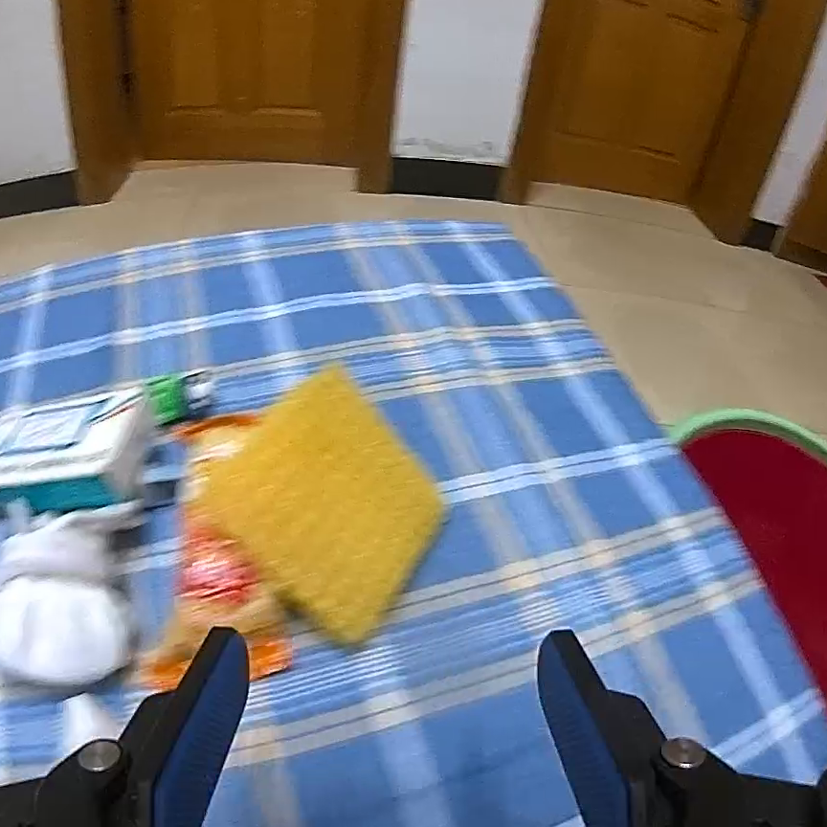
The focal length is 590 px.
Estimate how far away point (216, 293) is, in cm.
33.7
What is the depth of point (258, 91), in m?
1.56
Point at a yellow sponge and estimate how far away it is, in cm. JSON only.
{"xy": [324, 500], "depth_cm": 19.8}
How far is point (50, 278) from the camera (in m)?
0.34
